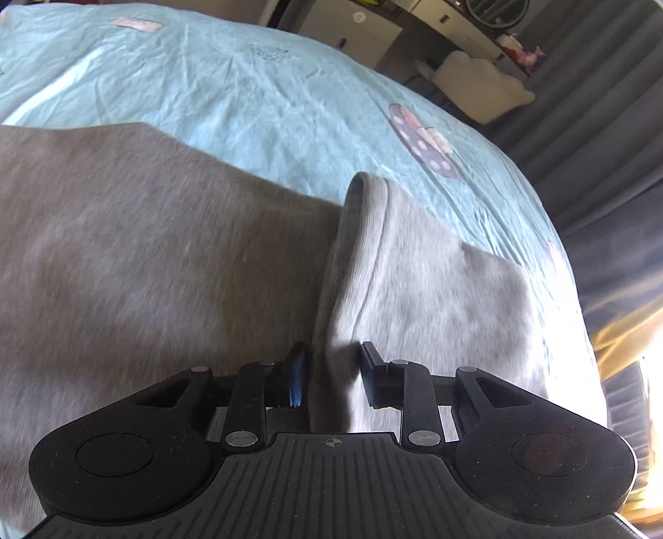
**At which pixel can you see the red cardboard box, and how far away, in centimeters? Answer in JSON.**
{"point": null, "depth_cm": null}

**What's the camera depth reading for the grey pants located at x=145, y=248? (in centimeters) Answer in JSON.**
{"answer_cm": 13.5}

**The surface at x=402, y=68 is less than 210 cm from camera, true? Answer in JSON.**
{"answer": true}

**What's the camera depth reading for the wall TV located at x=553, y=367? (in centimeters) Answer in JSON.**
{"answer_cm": null}

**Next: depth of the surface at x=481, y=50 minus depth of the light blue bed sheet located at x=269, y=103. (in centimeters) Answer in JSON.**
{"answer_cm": 81.2}

